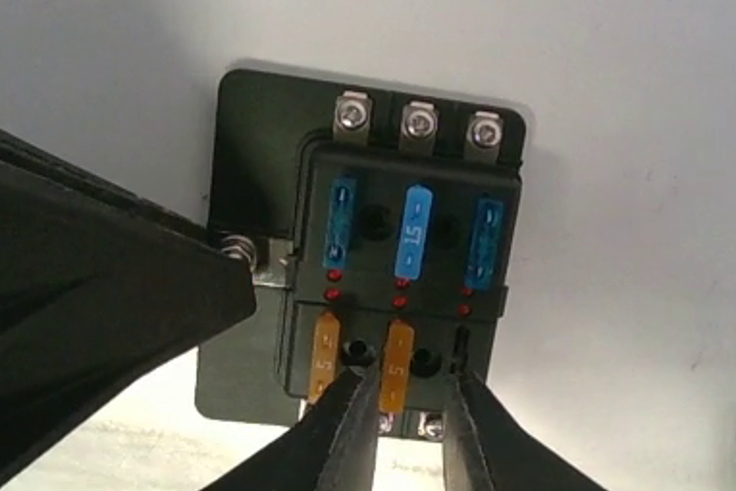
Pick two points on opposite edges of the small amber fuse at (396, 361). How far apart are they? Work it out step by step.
True size ≈ 2.2 cm
Edges: (389, 412), (402, 322)
Size in the image = √((402 - 389)² + (412 - 322)²) = 91 px
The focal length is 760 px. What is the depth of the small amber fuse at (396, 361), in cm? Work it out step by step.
Distance = focal length × true size / size in the image = 760 × 2.2 / 91 = 18.4 cm
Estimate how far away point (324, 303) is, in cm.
17.0
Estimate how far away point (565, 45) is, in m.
0.175
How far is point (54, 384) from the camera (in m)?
0.132
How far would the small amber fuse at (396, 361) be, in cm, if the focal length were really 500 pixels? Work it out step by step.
Distance = focal length × true size / size in the image = 500 × 2.2 / 91 = 12.1 cm
